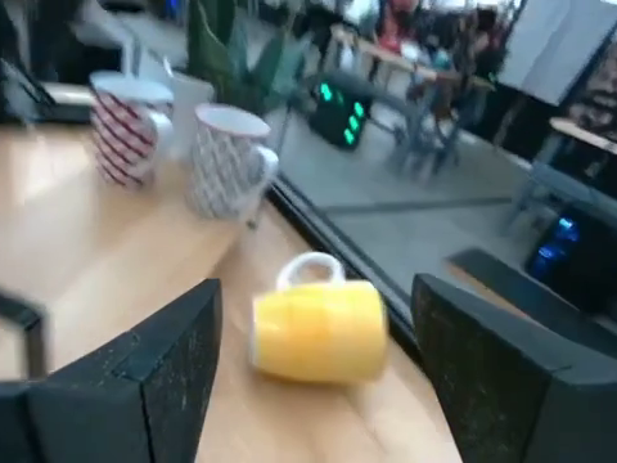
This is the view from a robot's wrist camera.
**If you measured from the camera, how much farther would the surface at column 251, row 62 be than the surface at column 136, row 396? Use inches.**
About 17.6 inches

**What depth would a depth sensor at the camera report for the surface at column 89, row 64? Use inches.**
About 76.7 inches

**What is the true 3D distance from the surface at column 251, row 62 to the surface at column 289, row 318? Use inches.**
About 13.0 inches

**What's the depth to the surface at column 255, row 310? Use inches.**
About 13.2 inches

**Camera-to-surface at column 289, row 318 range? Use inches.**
About 12.8 inches

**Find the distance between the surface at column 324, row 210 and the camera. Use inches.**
About 94.1 inches

